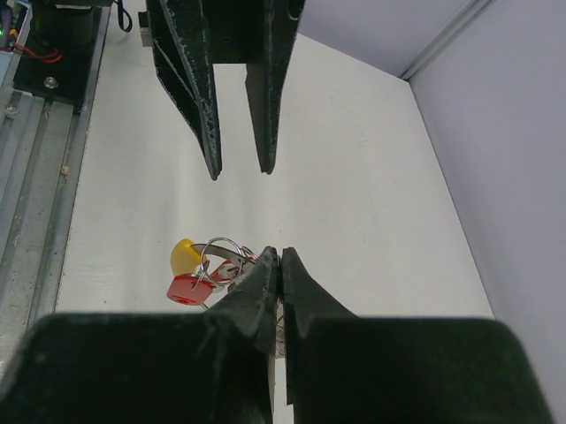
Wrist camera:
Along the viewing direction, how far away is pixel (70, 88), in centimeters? 42 cm.
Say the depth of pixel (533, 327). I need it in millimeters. 603 mm.
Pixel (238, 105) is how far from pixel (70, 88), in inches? 9 in.
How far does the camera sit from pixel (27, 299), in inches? 12 in.
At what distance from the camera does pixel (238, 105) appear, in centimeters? 55 cm.
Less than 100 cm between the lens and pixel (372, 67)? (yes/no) Yes.
